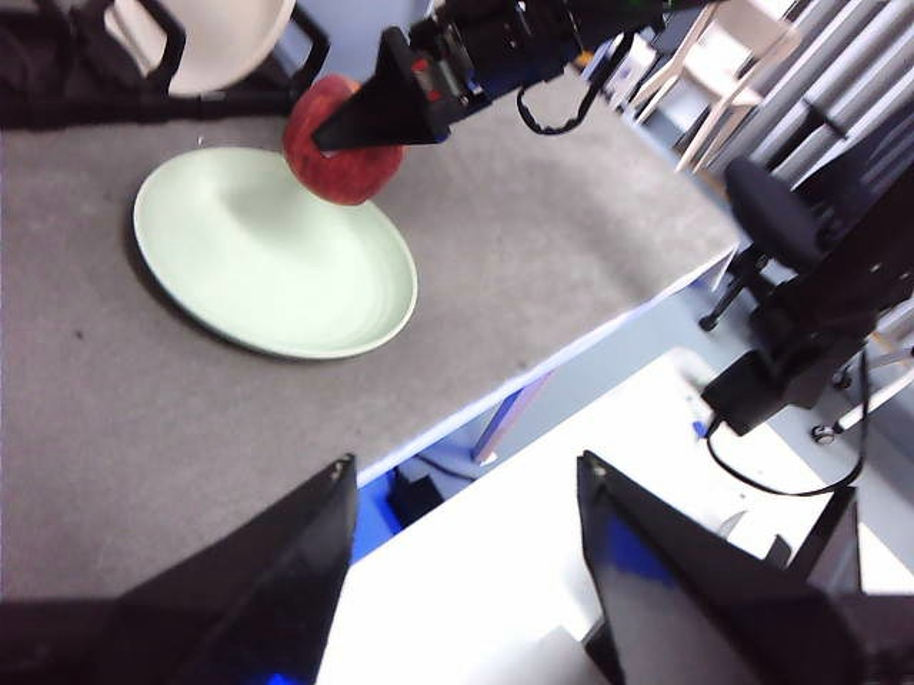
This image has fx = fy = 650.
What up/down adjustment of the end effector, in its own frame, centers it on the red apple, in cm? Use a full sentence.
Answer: Viewed through the wrist-mounted camera, the red apple is displaced vertically from the gripper's boresight by 2.2 cm up.
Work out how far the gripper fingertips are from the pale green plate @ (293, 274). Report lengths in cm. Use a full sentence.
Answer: The separation between the fingertips and the pale green plate measures 38.0 cm.
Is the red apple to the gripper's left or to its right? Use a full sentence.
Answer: To line up with the red apple, the gripper must shift left.
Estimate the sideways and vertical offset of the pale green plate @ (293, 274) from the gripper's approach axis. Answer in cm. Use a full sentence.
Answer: To center the pale green plate @ (293, 274) on the tool axis, the gripper moves 12.8 cm left and 4.7 cm down.
